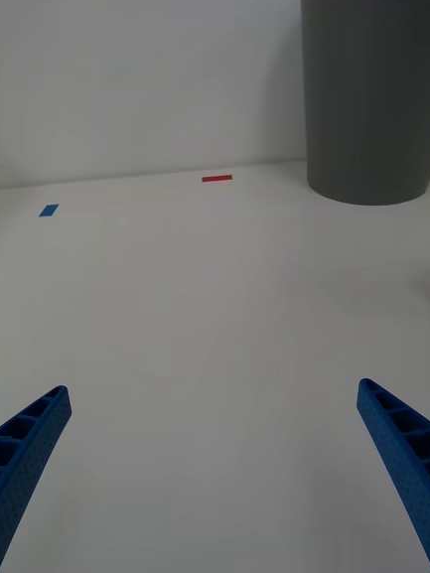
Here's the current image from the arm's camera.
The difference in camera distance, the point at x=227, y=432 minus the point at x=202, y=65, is -28.3 cm.
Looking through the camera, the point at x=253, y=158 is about 61.8 cm away.
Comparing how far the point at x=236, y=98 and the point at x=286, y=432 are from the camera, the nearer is the point at x=286, y=432.
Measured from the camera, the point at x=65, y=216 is 53.0 cm away.
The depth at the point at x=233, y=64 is 53.2 cm.
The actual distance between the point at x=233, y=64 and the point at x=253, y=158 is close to 13.9 cm.
